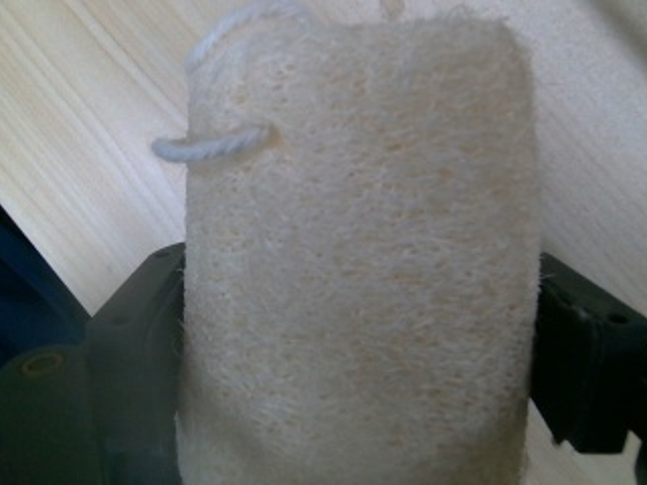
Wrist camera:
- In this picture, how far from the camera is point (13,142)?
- 0.161 metres
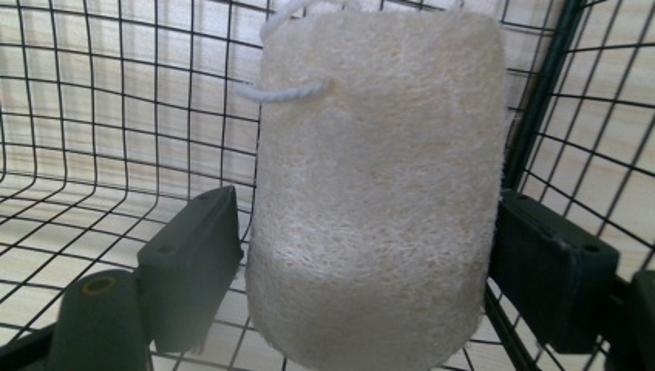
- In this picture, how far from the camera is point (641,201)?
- 0.123 metres
